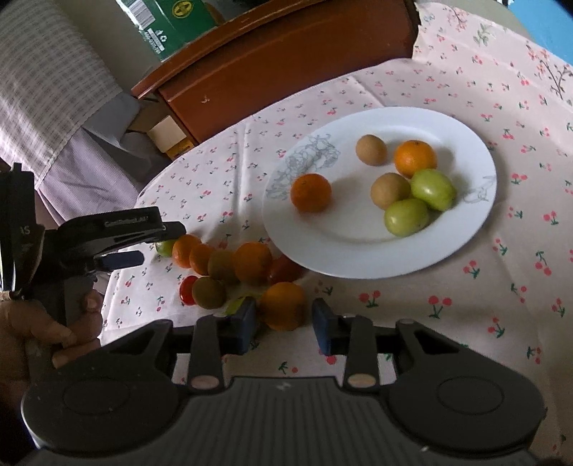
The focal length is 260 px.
Query: Which object lies further away from the lens, pixel [444, 105] or pixel [379, 297]?
Result: Pixel [444, 105] sits farther back.
Query: Is it the case that pixel [447, 248] is closer to the camera than pixel [461, 153]?
Result: yes
Query: i need the depth for pixel [311, 58]
Result: Close to 13.3 in.
Query: What's the range from the camera to pixel [447, 46]?
Result: It's roughly 9.4 in from the lens.
Query: Now find how far pixel [174, 109] is from pixel [447, 46].
Result: They're about 17.2 in apart.
Query: What's the distance to pixel [174, 109] from the camera position?
Result: That's 15.3 in.
